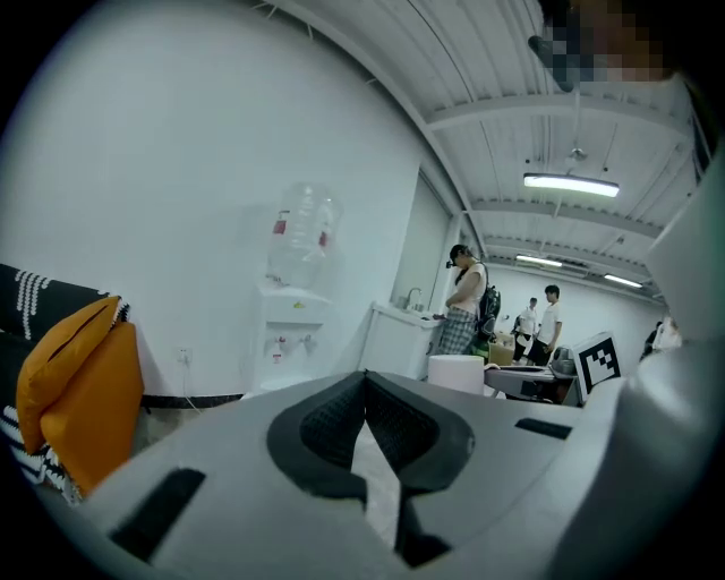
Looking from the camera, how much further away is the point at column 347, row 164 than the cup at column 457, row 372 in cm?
86.3 cm.
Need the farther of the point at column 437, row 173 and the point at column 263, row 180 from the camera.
The point at column 437, row 173.
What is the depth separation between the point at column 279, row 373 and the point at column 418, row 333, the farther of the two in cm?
59.3 cm.
